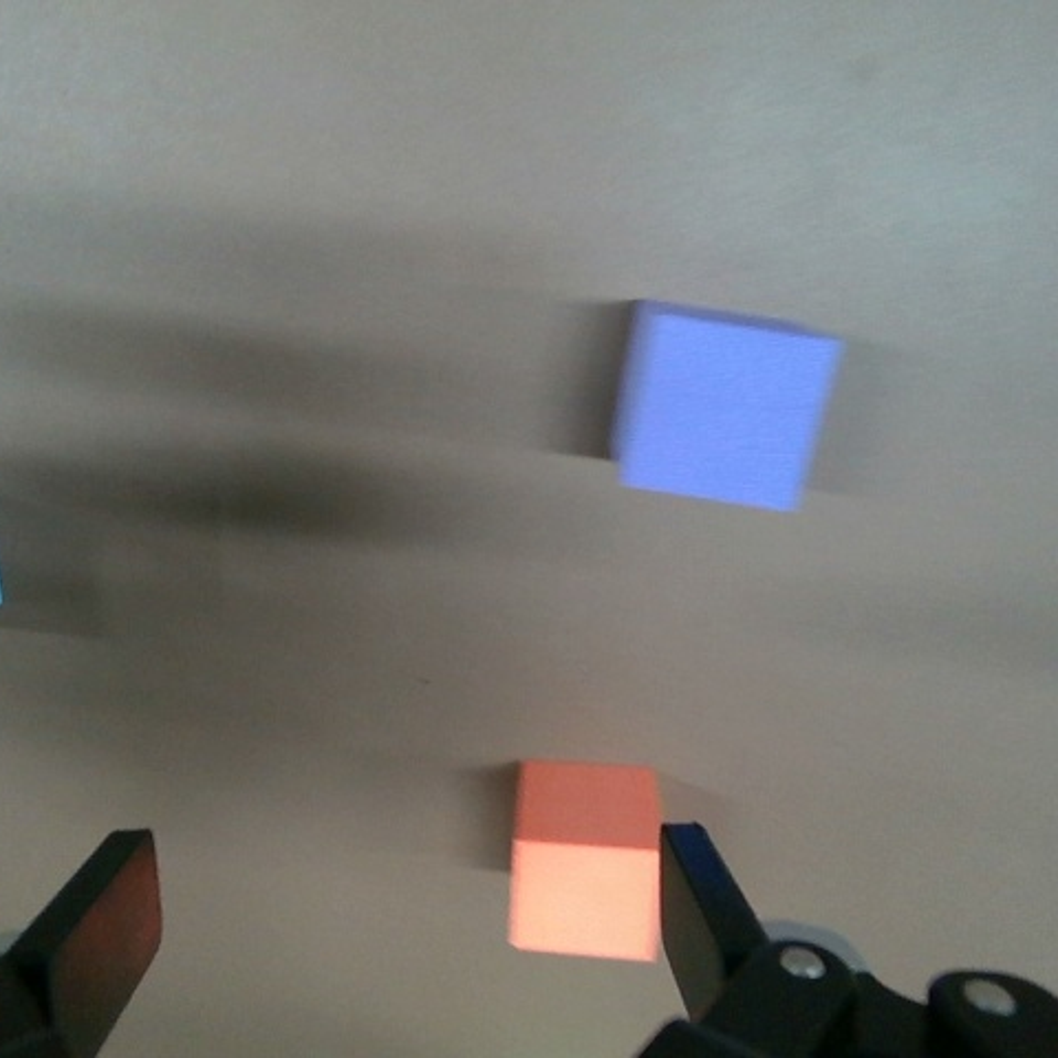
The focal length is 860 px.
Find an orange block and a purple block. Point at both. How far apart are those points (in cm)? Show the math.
Orange block: at (587, 889), depth ≈ 36.4 cm
Purple block: at (726, 406), depth ≈ 28.3 cm
Offset in the image plane ≈ 19.8 cm
Depth offset = 36.4 − 28.3 = 8.1 cm
Distance = √(offset in the image plane² + depth offset²) = √(19.8² + 8.1²) = 21.4 cm
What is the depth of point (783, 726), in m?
0.394
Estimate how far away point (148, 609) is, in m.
0.409
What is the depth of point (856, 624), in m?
0.372
